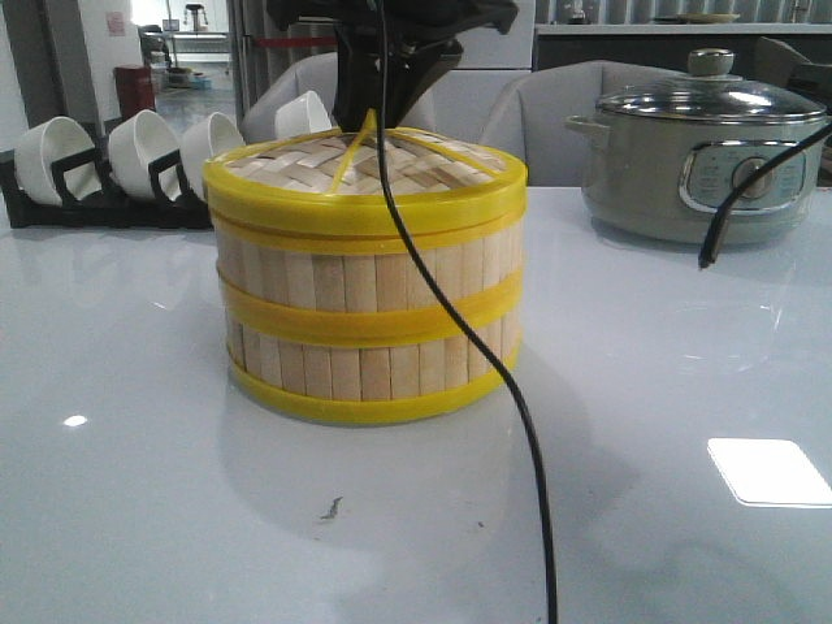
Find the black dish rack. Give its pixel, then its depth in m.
(196, 215), 0.759 m
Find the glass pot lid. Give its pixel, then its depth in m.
(711, 90), 0.697 m
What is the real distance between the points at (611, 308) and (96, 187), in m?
0.684
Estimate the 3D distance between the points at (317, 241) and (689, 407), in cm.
26.5
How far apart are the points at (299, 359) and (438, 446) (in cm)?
10.0
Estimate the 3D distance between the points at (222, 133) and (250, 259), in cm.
48.8
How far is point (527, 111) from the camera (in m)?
1.086
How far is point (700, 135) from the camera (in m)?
0.630
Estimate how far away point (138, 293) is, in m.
0.612
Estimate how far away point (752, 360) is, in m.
0.477
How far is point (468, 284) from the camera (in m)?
0.387
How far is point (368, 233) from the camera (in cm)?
35.1
